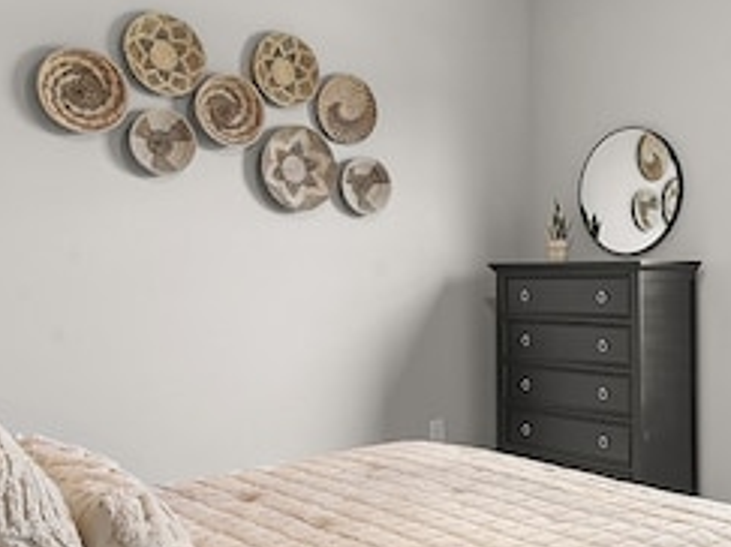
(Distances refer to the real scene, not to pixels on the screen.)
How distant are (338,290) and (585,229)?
1197 millimetres

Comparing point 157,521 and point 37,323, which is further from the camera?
point 37,323

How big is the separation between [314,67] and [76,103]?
0.94 metres

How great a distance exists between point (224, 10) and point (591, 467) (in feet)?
7.44

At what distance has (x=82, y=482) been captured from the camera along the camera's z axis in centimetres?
149

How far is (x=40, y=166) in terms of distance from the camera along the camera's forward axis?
314cm

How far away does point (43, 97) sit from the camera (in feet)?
10.2

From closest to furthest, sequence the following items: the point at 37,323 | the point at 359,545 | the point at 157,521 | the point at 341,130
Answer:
the point at 157,521 < the point at 359,545 < the point at 37,323 < the point at 341,130

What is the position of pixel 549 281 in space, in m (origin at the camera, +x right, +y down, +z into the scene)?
(0.78, 0.03, 3.81)

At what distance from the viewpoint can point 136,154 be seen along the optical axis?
3.29m

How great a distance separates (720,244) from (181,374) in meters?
2.13

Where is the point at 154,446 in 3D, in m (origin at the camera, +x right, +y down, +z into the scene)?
(-0.72, 0.61, 3.35)

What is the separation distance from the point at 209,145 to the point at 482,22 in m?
1.55

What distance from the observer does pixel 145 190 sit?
3.34 meters

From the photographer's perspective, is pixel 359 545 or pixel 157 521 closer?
pixel 157 521

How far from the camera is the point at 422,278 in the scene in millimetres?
4063

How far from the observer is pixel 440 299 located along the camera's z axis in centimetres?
414

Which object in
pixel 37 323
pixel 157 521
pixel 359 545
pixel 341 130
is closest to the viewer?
pixel 157 521

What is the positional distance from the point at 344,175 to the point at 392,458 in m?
1.57

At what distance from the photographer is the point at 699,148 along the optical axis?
11.9ft

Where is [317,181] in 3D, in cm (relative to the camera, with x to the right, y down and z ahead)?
(-17, -36, 371)

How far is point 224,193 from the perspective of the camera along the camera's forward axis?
11.5ft

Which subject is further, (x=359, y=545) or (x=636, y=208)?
(x=636, y=208)
